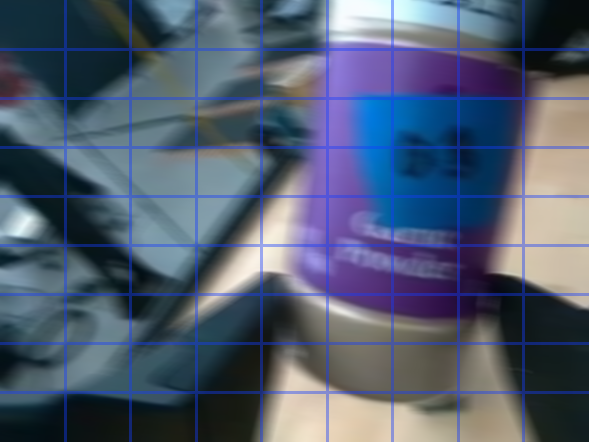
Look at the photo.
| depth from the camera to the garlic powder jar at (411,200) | 8.6 centimetres |
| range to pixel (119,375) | 6.5 centimetres |
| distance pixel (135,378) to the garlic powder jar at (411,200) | 5.2 centimetres |
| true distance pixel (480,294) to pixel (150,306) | 209.3 centimetres |
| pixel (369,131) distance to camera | 8.6 centimetres |
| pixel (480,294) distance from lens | 9.4 centimetres |
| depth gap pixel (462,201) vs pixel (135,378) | 2.1 centimetres |
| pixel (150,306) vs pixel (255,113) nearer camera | pixel (150,306) |
